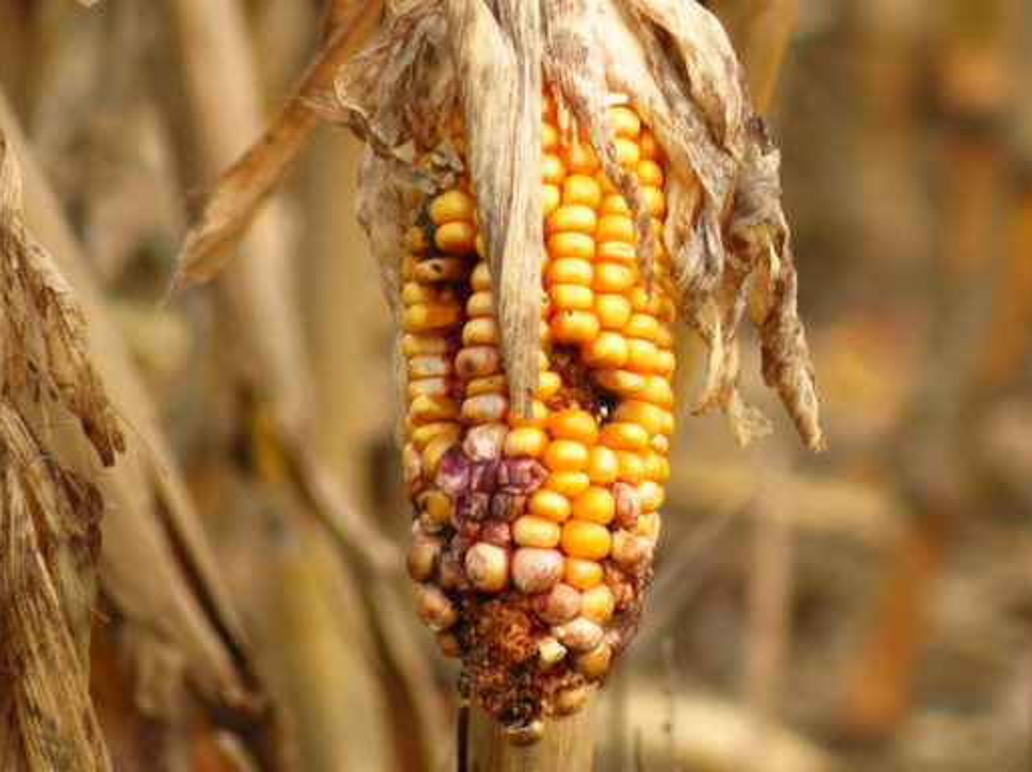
Question: Give me the direct distance from the spot at x=670, y=300 to the corn cob @ x=554, y=455. I need it in mm. Tell me briefly.
Answer: Looks like 48 mm.

Question: Need depth of the spot at x=670, y=300 from the camera. I need it in mm. Answer in a sentence.
Answer: The spot at x=670, y=300 sits about 564 mm away.

Question: Kindly provide the distance between the spot at x=522, y=429 and the spot at x=503, y=270. I need it in mm. Tell me briefly.
Answer: Roughly 33 mm in a straight line.

Question: Less than 1100 mm between the lens and the corn cob @ x=554, y=455? Reply YES or NO.
Answer: YES

Question: Along the viewing direction, how far away is the spot at x=592, y=13 in mm? Tell me briefly.
Answer: Depth: 552 mm.

Question: What's the z-distance of the spot at x=522, y=429 from the camera in mm? Tell me briefly.
Answer: About 531 mm from the camera.

